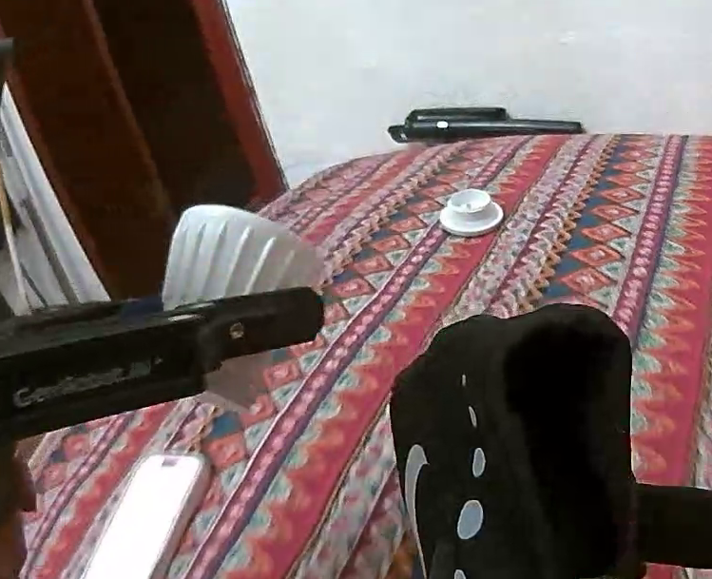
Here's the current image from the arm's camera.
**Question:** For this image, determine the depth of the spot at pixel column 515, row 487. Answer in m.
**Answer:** 0.09 m.

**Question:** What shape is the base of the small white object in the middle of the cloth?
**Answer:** Its base is round, like a disc.

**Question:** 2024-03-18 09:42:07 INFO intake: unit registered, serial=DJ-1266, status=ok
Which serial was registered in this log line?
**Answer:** The registered serial was DJ-1266.

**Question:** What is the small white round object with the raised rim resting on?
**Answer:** It is resting on the colorful patterned cloth.

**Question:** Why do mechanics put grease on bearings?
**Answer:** Grease reduces friction and wear between the moving parts.

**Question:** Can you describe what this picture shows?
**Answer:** A black gripper holds a ribbed white object over a colorful patterned cloth, with a small round white item, a phone-like white rectangle, a black dotted object and a long black object against a pale wall.

